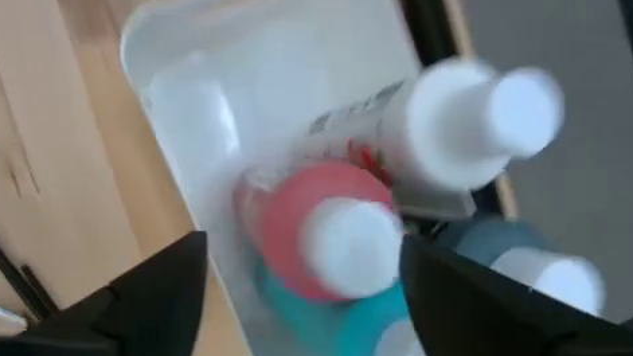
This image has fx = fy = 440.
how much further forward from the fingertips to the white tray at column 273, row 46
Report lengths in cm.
The white tray is 20.9 centimetres ahead.

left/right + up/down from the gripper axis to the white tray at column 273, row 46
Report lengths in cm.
The in-plane displacement from the gripper axis to the white tray at column 273, row 46 amounts to 0.5 centimetres left and 3.5 centimetres up.

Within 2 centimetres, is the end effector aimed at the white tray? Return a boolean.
false

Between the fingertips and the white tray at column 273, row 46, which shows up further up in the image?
In the image, the white tray at column 273, row 46 appears further up.

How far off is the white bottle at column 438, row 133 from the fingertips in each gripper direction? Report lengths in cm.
5.3 centimetres right, 1.5 centimetres up and 5.9 centimetres forward from the fingertips.

